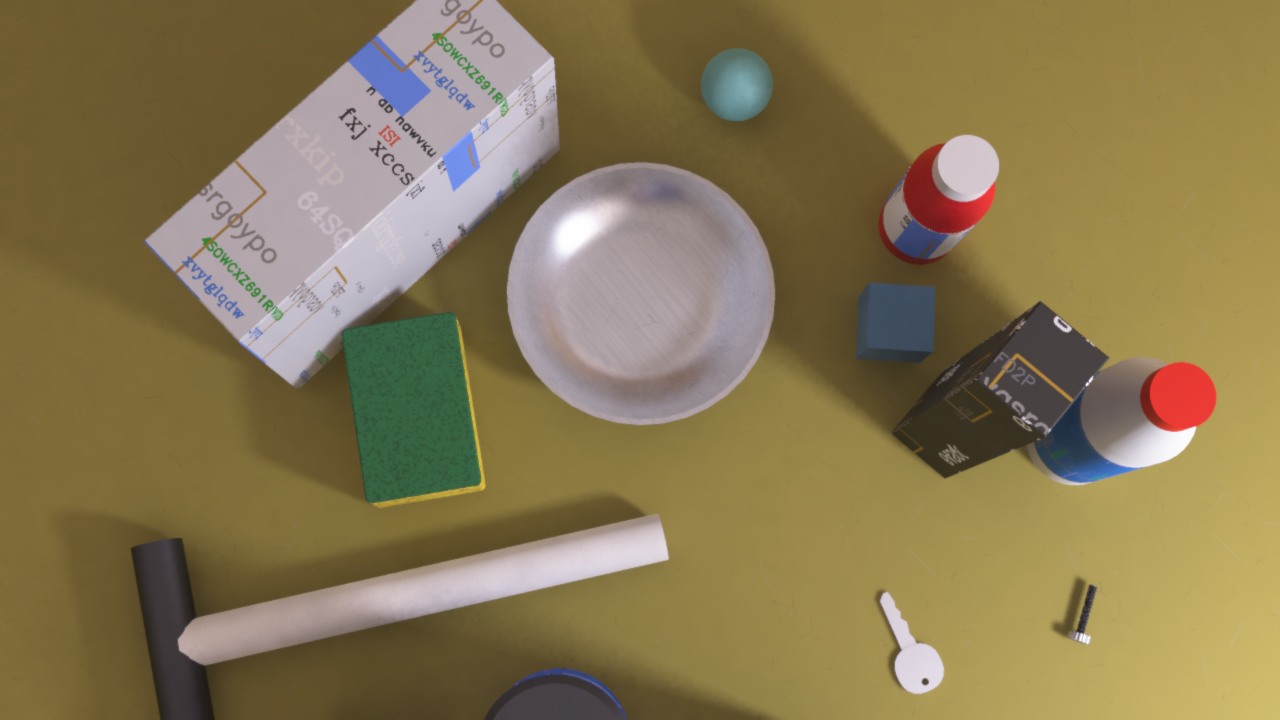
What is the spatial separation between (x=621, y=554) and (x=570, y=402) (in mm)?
84

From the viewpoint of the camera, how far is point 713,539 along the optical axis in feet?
2.785

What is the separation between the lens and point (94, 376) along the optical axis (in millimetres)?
853

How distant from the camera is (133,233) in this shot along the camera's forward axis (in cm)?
86.7

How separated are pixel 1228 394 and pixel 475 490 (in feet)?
1.372

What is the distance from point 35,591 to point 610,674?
0.308 metres

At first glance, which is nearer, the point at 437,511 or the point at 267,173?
the point at 267,173

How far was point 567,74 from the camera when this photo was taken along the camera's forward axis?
2.920ft

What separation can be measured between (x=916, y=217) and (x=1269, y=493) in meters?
0.257

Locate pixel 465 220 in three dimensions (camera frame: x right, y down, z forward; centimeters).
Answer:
(-9.4, -7.5, 84.6)

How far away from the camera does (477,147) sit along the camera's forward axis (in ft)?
2.487

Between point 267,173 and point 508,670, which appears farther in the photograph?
point 508,670

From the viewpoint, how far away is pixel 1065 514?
2.812 feet

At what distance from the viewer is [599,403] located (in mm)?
837

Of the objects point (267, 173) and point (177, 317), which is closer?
point (267, 173)

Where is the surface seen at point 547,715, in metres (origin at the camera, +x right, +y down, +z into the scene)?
(-0.043, 0.164, 0.724)

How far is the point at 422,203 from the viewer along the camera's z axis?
76.1 cm

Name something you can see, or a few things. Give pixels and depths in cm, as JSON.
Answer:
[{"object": "box", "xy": [1001, 393], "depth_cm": 67.0}, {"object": "bottle", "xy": [939, 199], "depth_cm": 78.2}]
